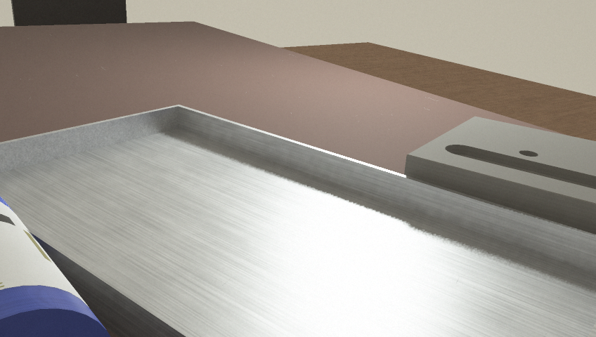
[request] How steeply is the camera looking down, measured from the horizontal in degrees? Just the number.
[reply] 21
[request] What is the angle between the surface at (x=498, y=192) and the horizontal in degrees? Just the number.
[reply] 90
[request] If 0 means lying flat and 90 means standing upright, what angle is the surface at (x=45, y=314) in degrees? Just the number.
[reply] 90
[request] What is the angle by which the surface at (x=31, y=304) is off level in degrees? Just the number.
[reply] 11
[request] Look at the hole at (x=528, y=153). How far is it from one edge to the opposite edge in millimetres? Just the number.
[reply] 12
